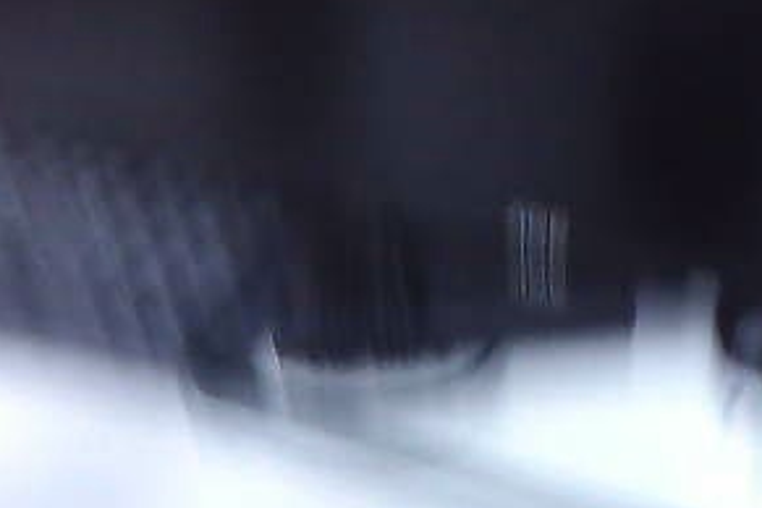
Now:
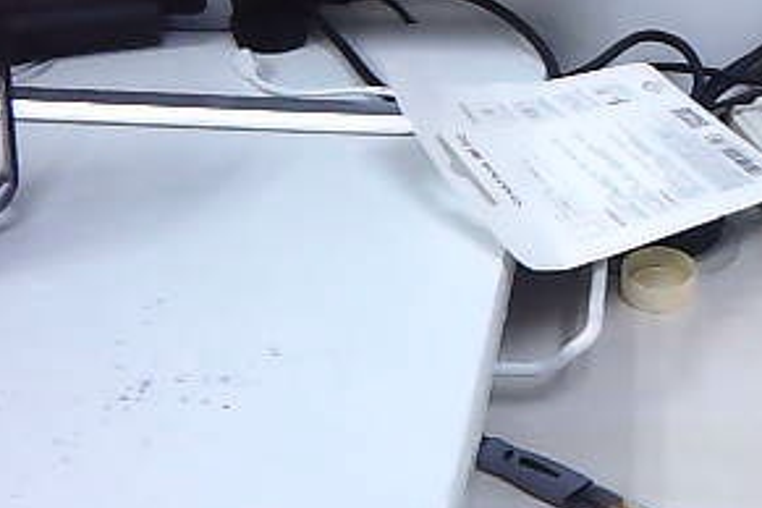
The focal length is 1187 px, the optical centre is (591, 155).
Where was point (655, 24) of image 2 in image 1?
out of view
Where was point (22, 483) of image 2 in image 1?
out of view
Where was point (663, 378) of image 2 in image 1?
out of view
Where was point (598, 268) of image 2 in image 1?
out of view
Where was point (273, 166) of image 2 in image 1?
out of view
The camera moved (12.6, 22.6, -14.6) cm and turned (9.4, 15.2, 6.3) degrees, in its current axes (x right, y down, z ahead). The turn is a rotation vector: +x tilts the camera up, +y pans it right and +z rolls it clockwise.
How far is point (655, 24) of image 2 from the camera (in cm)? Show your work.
Match in image 1: out of view, so can't triangulate
Depth by eye ≈ 64.2 cm
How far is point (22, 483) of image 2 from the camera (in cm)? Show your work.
Match in image 1: out of view, so can't triangulate
Depth by eye ≈ 30.6 cm
